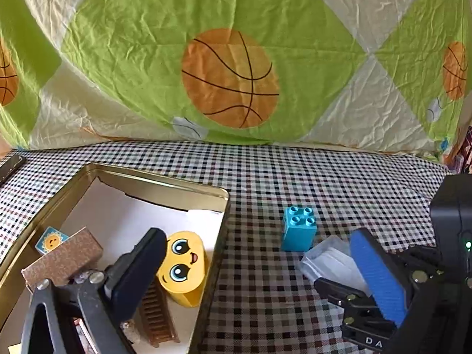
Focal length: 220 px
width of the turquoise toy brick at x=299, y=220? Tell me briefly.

The width of the turquoise toy brick at x=299, y=220 is 3 cm.

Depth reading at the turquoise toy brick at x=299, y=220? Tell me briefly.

The z-distance from the camera to the turquoise toy brick at x=299, y=220 is 21 cm.

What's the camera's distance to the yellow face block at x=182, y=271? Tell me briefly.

The range from the camera to the yellow face block at x=182, y=271 is 15 cm.

